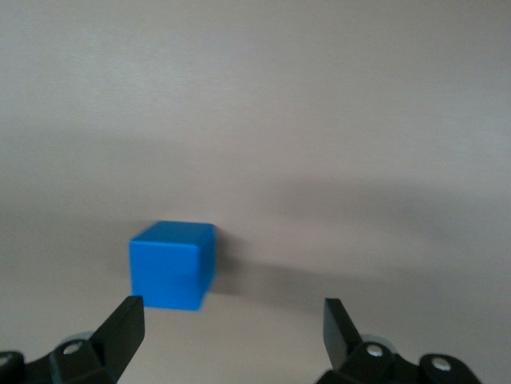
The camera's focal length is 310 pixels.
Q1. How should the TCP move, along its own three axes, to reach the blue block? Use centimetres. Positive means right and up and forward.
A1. -4.7, +0.6, +4.6

